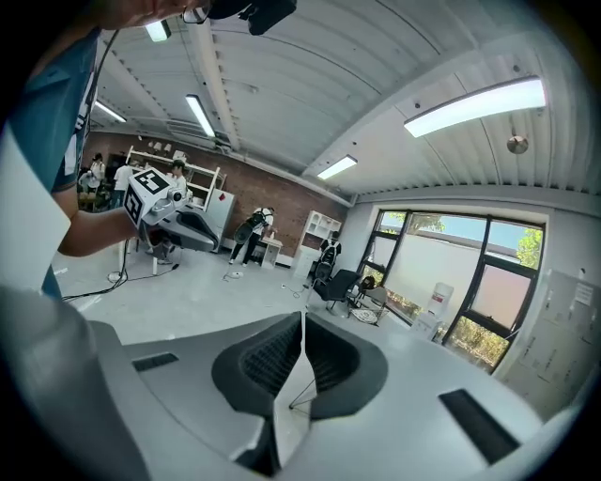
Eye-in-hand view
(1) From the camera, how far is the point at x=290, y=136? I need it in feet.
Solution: 8.9
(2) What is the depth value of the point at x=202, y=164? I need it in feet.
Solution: 12.1
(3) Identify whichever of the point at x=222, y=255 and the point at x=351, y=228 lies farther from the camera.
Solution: point at x=351, y=228
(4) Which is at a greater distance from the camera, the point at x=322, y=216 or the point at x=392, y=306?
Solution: point at x=322, y=216
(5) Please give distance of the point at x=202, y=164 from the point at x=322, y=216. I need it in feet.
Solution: 14.4
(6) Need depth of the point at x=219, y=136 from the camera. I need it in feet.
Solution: 10.9
